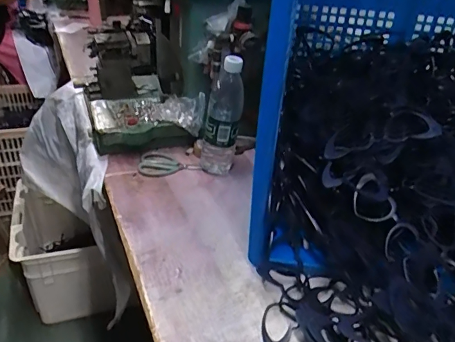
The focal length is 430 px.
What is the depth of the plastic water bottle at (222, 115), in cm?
83.1
